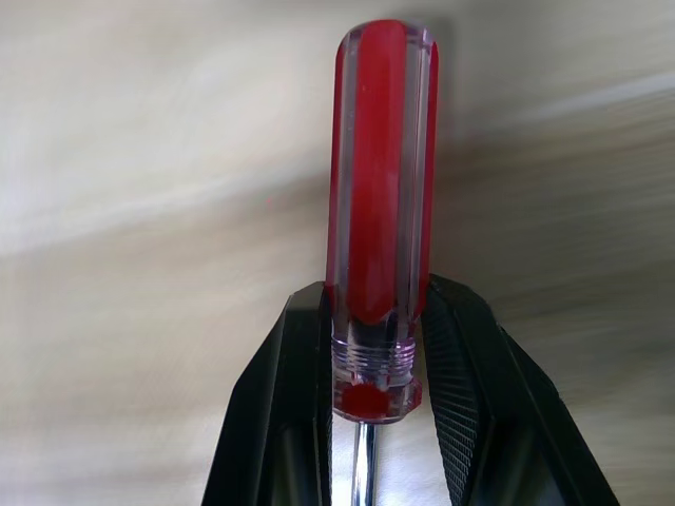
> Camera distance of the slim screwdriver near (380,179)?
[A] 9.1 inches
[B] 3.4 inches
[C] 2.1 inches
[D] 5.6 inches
B
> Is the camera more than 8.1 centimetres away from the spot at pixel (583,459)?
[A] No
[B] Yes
A
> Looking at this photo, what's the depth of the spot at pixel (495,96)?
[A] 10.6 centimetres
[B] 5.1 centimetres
A
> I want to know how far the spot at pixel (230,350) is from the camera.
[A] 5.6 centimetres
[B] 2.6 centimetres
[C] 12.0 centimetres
C
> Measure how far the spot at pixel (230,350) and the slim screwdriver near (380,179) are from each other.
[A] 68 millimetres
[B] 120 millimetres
A
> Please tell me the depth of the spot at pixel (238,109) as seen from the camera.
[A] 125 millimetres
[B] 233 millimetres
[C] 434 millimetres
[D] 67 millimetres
A
